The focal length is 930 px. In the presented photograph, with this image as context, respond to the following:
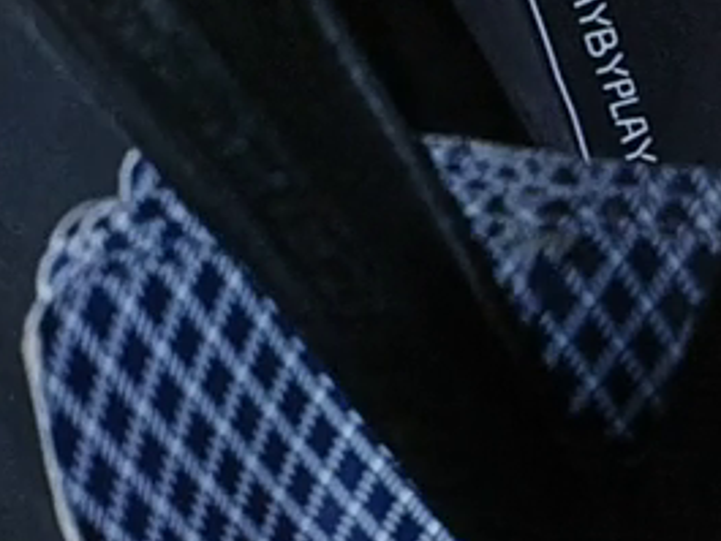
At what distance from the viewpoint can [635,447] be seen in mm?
53

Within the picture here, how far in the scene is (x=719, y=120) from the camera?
29.6 centimetres

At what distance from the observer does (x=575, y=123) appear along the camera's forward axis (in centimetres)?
28.4

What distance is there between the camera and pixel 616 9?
28.9 cm

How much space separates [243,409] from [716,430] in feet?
0.094

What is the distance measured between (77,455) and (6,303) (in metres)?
0.205

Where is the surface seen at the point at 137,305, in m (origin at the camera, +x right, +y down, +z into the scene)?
(-0.013, 0.002, 0.054)

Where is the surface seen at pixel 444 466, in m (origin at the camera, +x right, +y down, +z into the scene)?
(0.005, 0.012, 0.054)

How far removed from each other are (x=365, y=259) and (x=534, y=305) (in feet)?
0.036

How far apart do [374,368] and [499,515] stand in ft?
0.042

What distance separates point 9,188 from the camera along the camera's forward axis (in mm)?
246

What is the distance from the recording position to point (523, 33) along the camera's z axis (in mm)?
281

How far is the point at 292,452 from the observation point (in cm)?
5.8

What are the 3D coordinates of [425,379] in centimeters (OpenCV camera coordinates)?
(0.4, 0.6, 5.1)

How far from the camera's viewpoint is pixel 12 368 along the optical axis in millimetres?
242

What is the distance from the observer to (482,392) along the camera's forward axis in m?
0.052

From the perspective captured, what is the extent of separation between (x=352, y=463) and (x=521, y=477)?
1.1 cm
